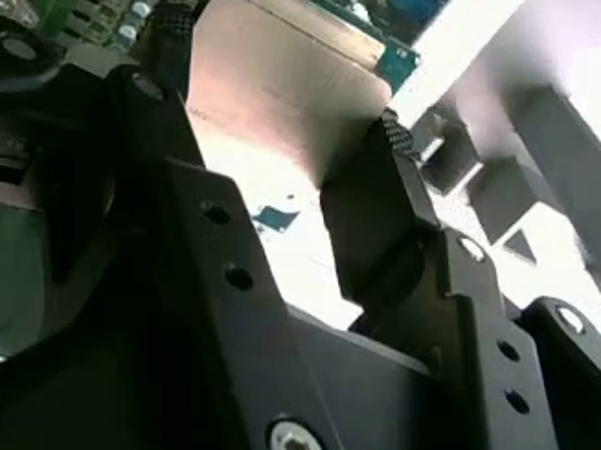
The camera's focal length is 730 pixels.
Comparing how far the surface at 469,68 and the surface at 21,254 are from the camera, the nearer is the surface at 21,254.
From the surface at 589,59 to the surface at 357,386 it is 35.2cm.
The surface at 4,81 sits 9.1cm from the camera.
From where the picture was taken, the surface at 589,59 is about 38.9cm away.
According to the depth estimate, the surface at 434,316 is 10.8cm from the camera.
